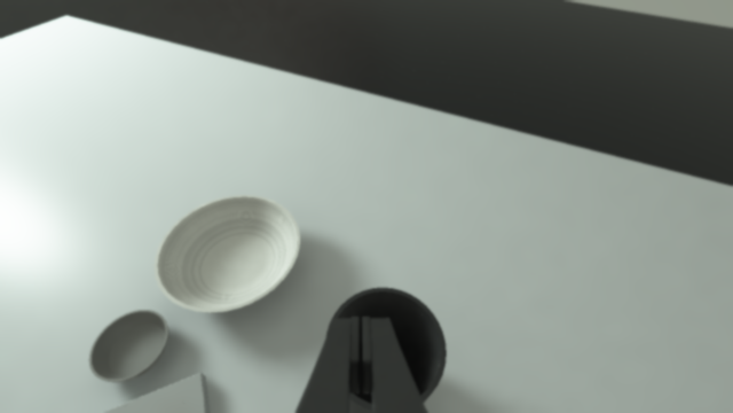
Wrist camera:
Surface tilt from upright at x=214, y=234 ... 55 deg
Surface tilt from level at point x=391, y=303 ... 90 deg
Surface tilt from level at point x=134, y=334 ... 1 deg
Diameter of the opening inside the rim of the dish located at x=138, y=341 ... 6 cm
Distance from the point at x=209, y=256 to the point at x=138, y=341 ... 10 cm
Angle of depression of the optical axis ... 49 deg
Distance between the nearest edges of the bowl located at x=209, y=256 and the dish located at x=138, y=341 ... 2 cm
